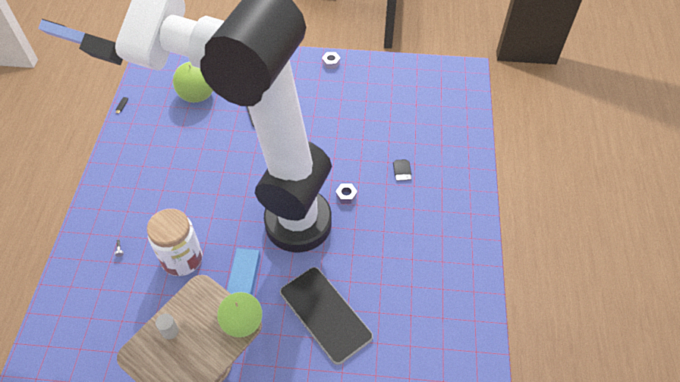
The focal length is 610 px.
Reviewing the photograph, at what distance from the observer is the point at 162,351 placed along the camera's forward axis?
857 millimetres

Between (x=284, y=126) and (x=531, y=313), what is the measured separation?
4.087ft

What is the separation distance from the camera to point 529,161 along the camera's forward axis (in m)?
2.118

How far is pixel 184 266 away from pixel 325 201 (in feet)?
0.861

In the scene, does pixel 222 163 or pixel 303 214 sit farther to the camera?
pixel 222 163

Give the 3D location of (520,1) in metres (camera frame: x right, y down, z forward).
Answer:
(0.640, -0.672, 2.162)

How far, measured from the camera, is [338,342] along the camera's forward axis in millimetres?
950

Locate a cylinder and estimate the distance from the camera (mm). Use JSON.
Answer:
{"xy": [167, 326], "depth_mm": 841}

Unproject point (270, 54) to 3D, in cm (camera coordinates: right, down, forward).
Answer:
(-8.1, -15.9, 70.7)

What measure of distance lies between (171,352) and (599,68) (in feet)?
6.874

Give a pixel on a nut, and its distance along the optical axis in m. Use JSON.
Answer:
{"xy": [348, 189], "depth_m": 1.115}

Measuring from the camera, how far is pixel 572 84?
7.645 ft

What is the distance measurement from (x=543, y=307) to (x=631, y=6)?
1.517 meters

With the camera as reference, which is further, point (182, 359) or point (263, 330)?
point (263, 330)

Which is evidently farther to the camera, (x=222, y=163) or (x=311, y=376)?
(x=222, y=163)

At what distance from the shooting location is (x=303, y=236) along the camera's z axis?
1.028 metres

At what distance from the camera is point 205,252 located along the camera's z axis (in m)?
1.049

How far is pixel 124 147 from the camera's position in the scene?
1181mm

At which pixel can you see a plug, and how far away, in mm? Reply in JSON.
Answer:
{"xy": [402, 170], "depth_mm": 1142}

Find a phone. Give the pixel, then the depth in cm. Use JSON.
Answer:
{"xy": [326, 315], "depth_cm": 97.5}

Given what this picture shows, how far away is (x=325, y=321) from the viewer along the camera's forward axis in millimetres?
969
